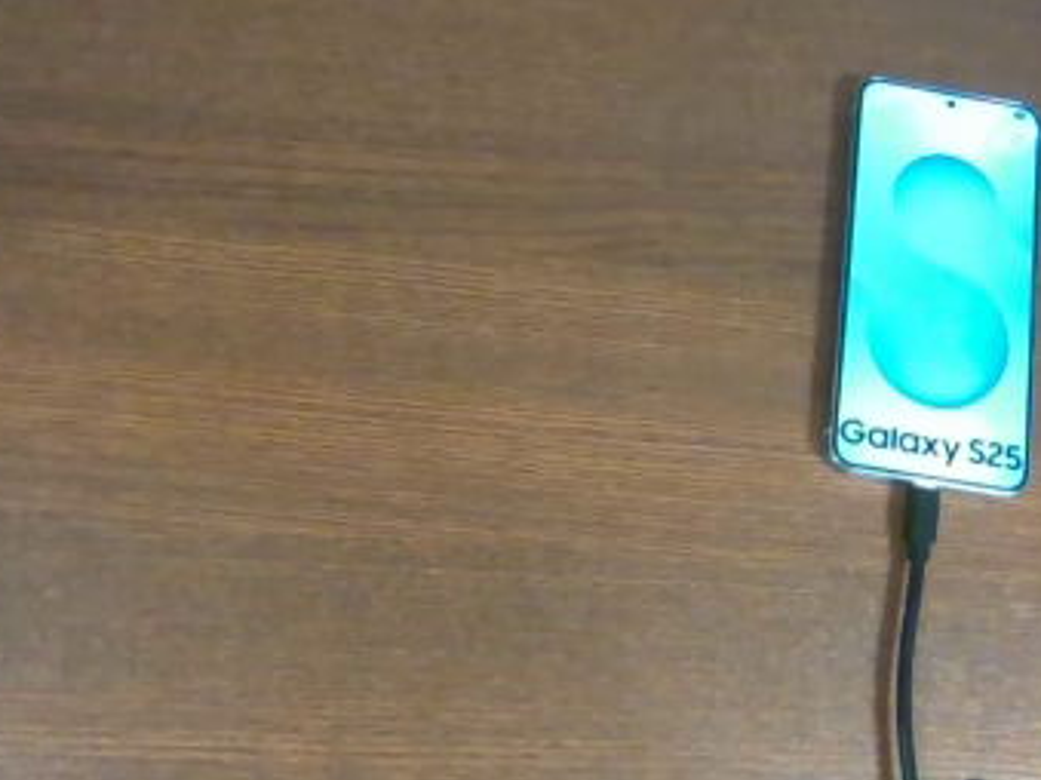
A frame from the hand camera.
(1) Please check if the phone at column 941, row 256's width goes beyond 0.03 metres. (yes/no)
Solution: Yes.
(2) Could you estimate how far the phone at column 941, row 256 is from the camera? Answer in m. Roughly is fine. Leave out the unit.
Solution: 0.35
